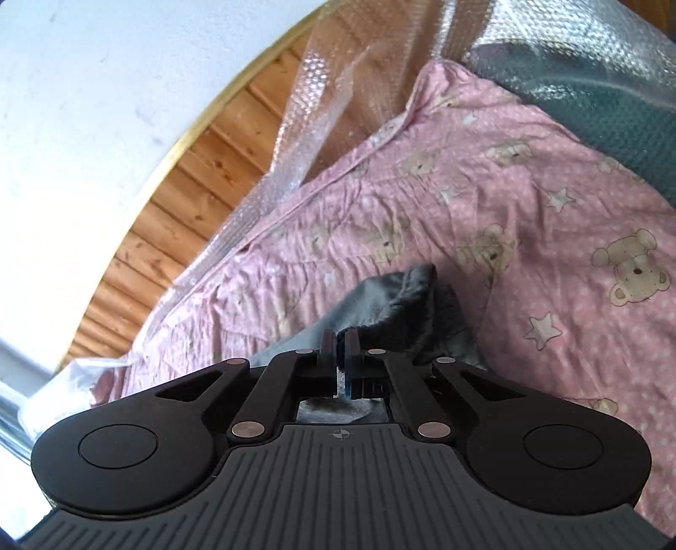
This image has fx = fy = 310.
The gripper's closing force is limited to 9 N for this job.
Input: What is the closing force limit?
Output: The closing force is limited to 9 N.
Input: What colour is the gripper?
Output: Black and dark grey
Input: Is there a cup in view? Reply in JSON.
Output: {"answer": "no"}
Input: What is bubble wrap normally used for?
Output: Protecting fragile items
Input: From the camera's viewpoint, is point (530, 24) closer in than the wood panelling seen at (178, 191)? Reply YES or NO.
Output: YES
